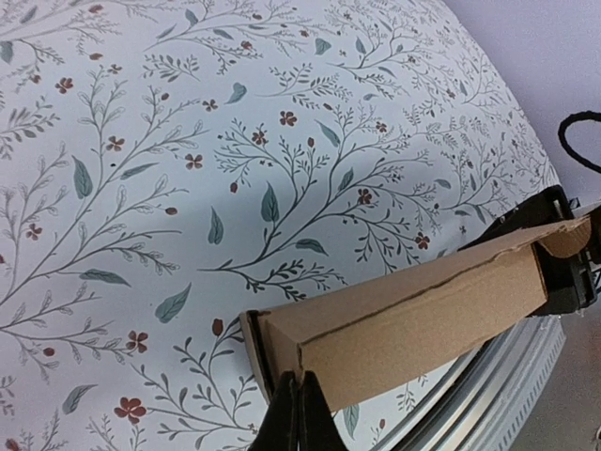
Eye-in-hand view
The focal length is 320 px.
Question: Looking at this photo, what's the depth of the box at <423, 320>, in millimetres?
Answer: About 134 mm.

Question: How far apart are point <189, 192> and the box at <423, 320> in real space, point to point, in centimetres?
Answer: Best guess: 17.2 cm.

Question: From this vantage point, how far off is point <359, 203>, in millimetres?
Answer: That's 273 mm.

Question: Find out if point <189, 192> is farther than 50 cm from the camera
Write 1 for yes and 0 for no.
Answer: 0

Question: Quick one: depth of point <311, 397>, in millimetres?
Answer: Looks like 75 mm.

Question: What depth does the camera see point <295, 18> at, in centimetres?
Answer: Around 32.2 cm.

